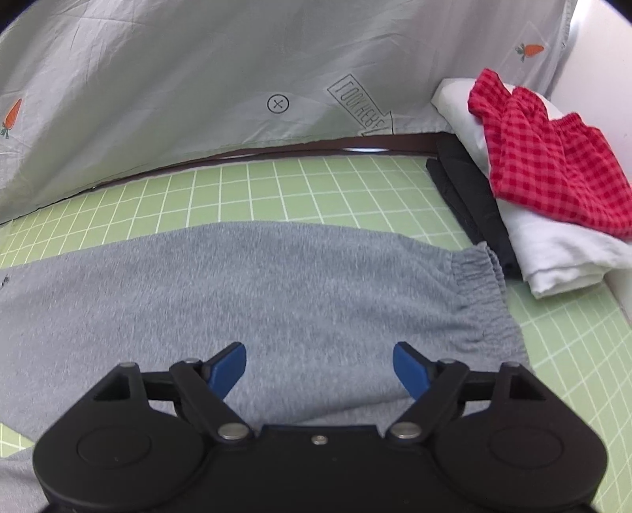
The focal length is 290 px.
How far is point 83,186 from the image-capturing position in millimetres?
329

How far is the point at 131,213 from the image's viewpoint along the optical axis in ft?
1.040

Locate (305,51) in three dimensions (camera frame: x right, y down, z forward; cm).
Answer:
(-2.2, -27.7, 29.0)

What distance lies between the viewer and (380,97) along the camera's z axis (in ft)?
1.162

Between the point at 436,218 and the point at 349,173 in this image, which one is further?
the point at 349,173

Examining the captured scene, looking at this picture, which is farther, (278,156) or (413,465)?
(278,156)

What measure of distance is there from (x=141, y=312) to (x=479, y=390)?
250 mm

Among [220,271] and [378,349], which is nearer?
[378,349]

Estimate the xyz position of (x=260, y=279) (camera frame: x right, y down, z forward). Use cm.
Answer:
(-5.5, 0.4, 25.3)

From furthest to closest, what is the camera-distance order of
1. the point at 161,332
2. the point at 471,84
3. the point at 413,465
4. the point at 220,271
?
the point at 471,84 → the point at 220,271 → the point at 161,332 → the point at 413,465

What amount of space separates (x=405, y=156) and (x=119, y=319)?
458 millimetres

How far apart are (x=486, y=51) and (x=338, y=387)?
1.598ft

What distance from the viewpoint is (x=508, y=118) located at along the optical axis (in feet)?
0.793

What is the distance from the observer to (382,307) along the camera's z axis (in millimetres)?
232

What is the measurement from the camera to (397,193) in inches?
14.76

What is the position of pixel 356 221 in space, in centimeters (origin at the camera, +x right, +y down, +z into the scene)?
(3.8, -6.0, 33.0)

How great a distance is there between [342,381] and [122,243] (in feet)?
0.928

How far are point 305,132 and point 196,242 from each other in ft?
0.714

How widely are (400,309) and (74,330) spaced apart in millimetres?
307

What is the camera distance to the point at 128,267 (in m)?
0.263

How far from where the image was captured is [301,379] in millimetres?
187

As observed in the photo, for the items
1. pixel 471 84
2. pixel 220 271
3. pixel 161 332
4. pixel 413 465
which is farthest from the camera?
pixel 471 84

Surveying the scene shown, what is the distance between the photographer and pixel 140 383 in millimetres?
71
